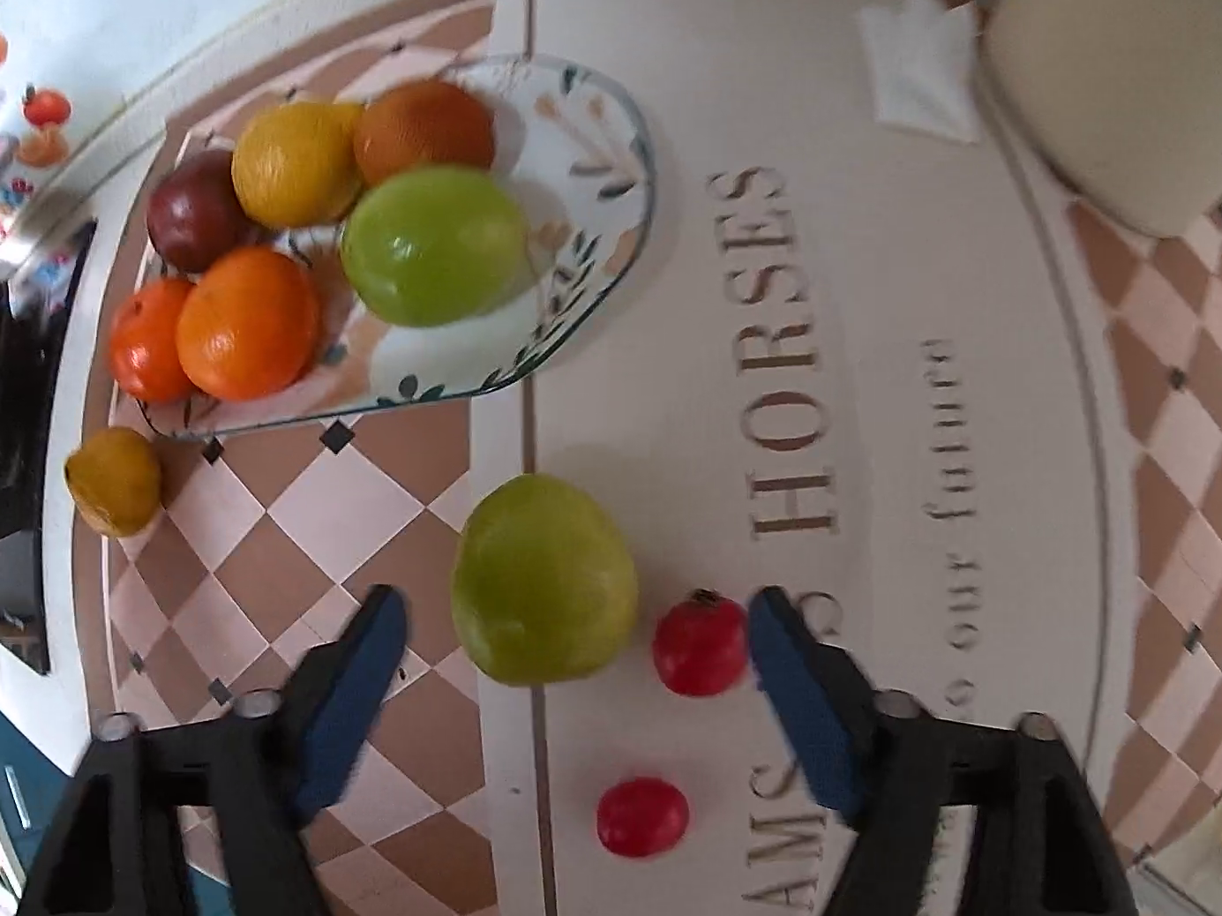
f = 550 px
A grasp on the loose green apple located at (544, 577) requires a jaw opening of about 5.1 cm.
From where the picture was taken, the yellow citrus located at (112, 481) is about 19.2 cm away.
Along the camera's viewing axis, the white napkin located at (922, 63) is 16.0 cm out.
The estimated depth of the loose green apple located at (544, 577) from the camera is 13.5 cm.
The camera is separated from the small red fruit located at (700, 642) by 14.6 cm.
